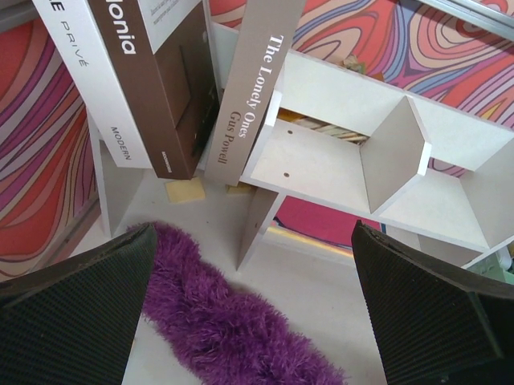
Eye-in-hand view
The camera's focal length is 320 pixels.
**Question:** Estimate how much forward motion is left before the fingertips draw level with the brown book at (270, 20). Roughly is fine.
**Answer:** ~18 centimeters

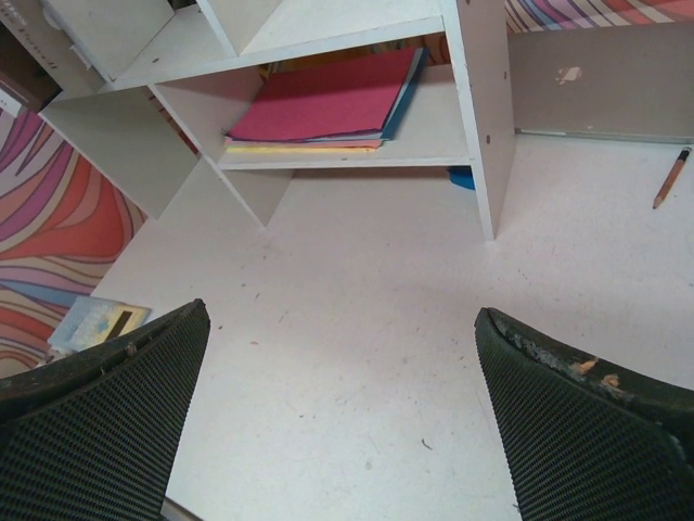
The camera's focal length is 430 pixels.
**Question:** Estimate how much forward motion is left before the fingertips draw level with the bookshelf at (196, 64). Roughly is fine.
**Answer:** ~32 centimeters

